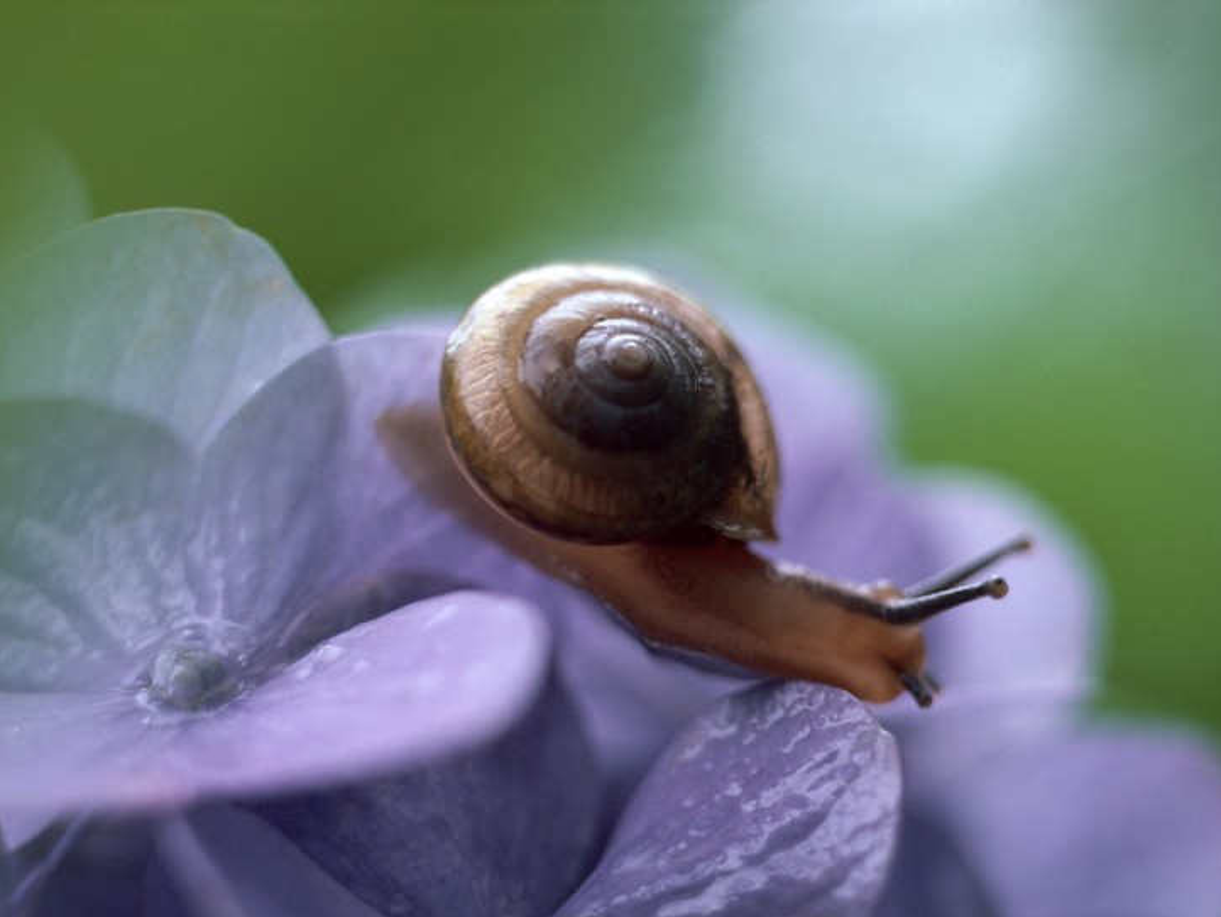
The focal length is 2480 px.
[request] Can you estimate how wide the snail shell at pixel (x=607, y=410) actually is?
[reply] 0.015 m
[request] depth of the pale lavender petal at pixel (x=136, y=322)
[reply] 0.100 m
